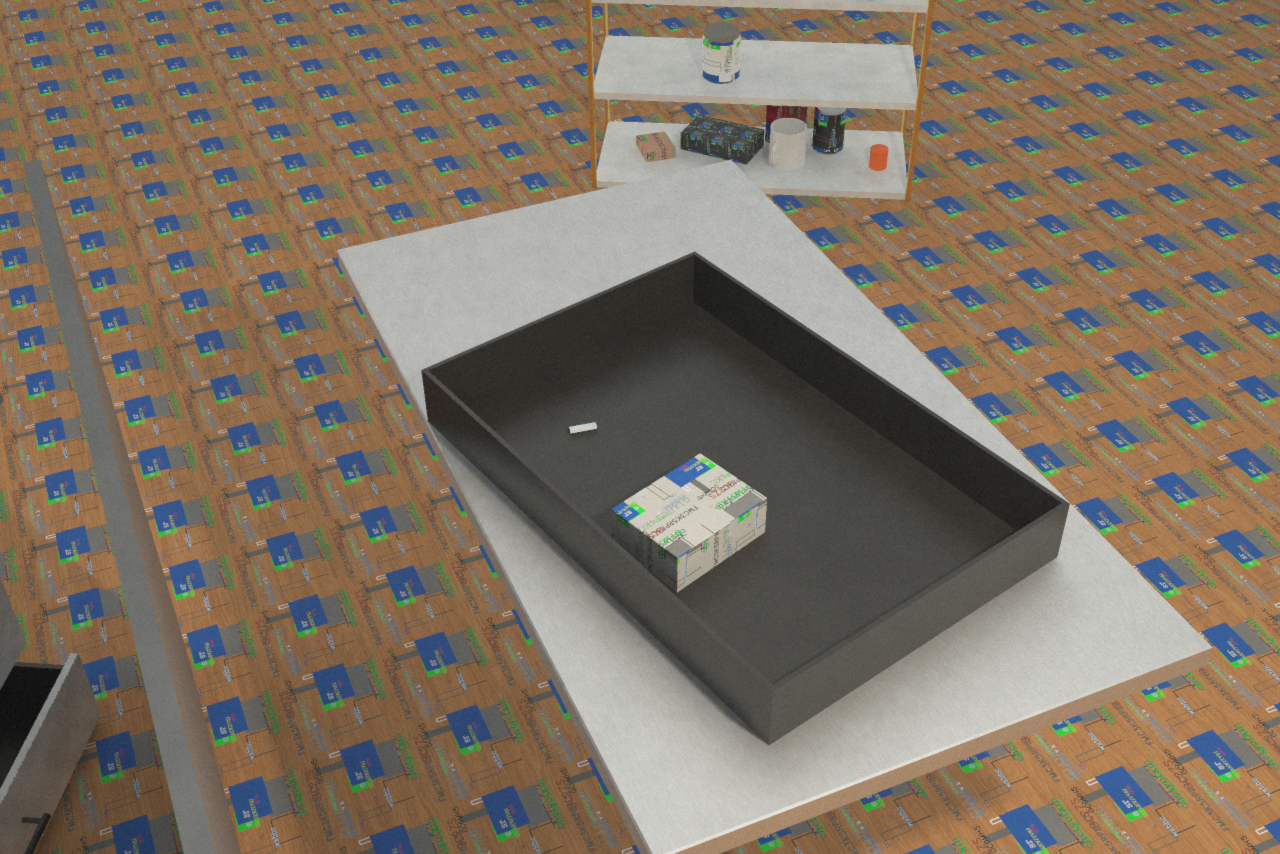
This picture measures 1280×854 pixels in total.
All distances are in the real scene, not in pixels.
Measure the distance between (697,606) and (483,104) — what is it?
2551 millimetres

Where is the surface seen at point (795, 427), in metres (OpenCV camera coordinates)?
(0.179, 0.001, 1.713)

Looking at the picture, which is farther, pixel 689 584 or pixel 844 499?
pixel 844 499

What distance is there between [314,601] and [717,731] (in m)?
1.226

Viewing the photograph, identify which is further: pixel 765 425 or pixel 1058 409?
pixel 1058 409

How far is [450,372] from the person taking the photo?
67.22 inches

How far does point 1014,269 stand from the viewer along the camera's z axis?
3184 millimetres

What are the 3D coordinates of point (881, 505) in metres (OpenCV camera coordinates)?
(0.261, 0.085, 1.609)

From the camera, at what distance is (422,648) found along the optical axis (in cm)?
235.8

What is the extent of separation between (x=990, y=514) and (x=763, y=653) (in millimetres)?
323

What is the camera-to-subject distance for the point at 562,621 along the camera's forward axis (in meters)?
1.485

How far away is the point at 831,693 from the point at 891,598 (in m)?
0.156

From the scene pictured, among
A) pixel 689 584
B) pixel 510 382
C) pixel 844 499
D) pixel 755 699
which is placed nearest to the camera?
pixel 755 699

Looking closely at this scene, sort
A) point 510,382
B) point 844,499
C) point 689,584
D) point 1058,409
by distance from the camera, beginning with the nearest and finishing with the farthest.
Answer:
1. point 689,584
2. point 844,499
3. point 510,382
4. point 1058,409

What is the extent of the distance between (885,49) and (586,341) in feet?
6.325

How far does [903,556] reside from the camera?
5.077ft

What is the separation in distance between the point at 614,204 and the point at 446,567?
2.416ft

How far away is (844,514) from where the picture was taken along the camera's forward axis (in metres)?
1.598

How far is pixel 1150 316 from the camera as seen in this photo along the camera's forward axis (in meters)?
3.045

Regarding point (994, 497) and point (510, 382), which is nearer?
point (994, 497)

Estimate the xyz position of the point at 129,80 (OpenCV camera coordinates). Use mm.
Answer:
(-1346, -914, 3918)

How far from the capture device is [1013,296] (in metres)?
3.105

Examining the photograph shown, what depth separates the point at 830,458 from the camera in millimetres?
1670
